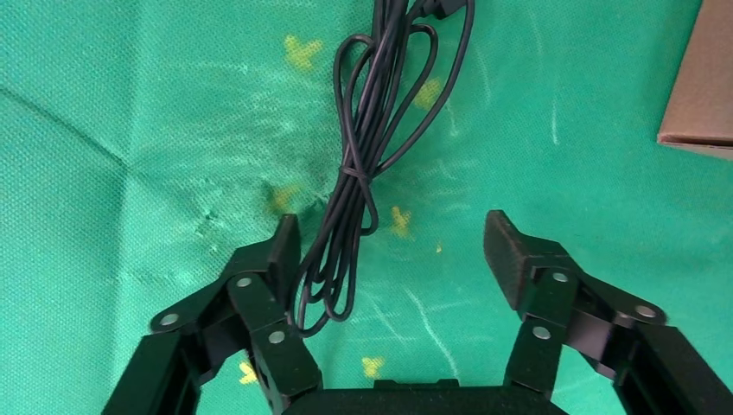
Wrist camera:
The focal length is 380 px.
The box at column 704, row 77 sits 17.4 centimeters from the camera.
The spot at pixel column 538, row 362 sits 7.9 centimeters from the camera.
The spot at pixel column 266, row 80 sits 13.6 centimeters from the camera.
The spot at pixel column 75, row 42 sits 11.8 centimeters from the camera.
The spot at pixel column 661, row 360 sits 8.1 centimeters from the camera.
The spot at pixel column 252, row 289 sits 10.4 centimeters from the camera.
